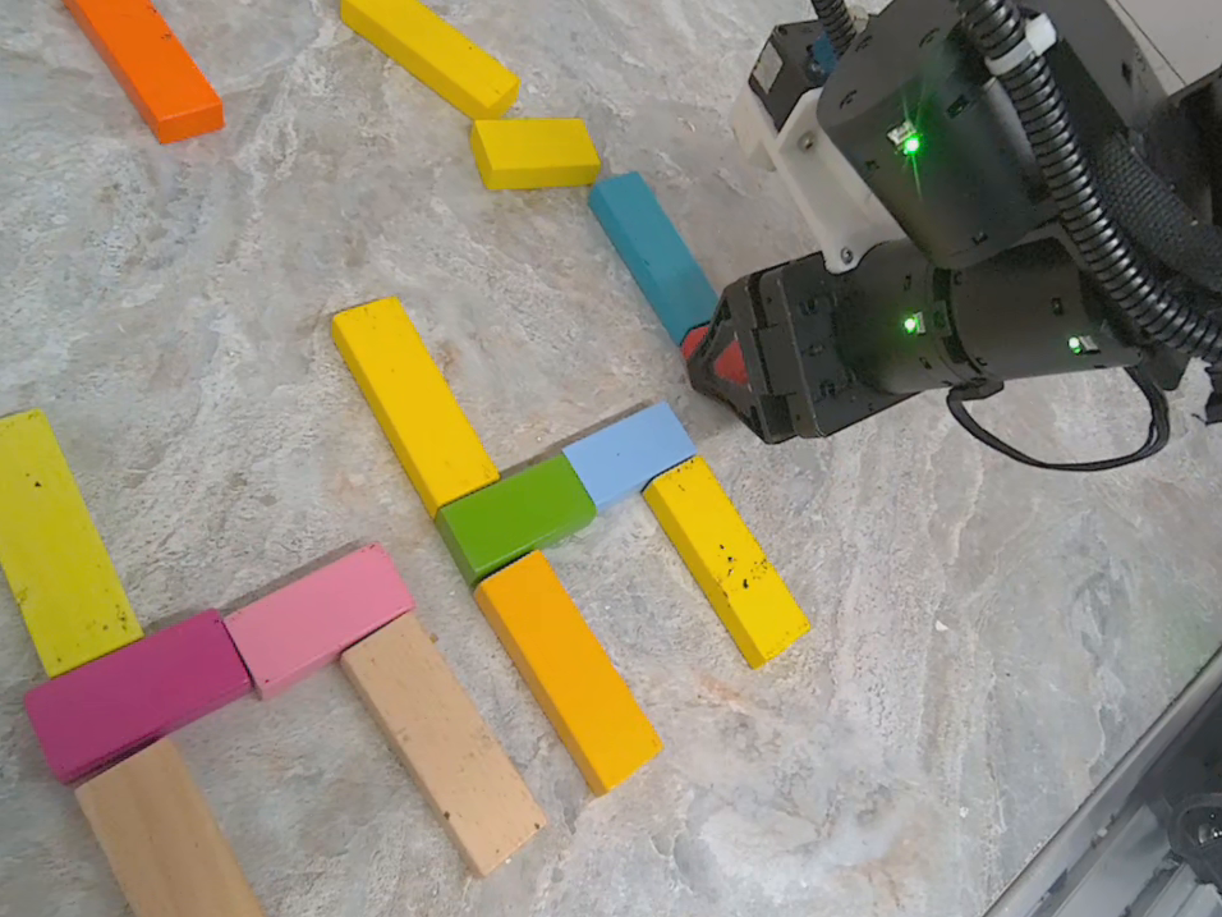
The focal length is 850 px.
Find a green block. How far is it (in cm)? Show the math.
Pixel: (534, 505)
Opposite edges: (452, 550), (579, 480)
Size in pixels = √((579 − 452)² + (550 − 480)²) = 145 px
Physical size ≈ 6.0 cm
Depth = focal length × physical size / size in pixels = 850 × 6.0 / 145 = 35.2 cm
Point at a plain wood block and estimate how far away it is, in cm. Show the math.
Pixel: (467, 776)
Opposite edges: (374, 633), (515, 852)
Size in pixels = √((515 − 374)² + (852 − 633)²) = 260 px
Physical size ≈ 8.8 cm
Depth = focal length × physical size / size in pixels = 850 × 8.8 / 260 = 28.8 cm
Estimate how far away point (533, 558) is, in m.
0.345
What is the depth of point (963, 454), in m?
0.467
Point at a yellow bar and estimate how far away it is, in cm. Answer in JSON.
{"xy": [58, 569], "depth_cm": 28.3}
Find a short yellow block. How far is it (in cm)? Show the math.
Pixel: (739, 579)
Opposite edges: (670, 471), (783, 650)
Size in pixels = √((783 − 670)² + (650 − 471)²) = 212 px
Physical size ≈ 8.9 cm
Depth = focal length × physical size / size in pixels = 850 × 8.9 / 212 = 35.7 cm
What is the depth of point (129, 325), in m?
0.327
